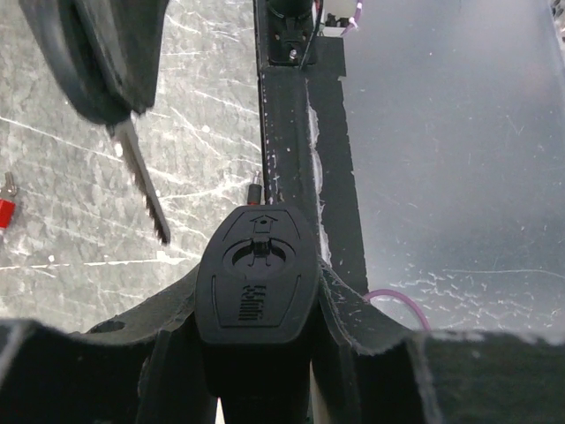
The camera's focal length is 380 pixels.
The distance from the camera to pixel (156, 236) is 47 cm.
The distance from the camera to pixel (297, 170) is 51 cm.
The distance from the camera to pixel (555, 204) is 55 cm.
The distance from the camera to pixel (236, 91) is 53 cm.
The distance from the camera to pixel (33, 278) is 44 cm.
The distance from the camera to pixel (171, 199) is 48 cm.
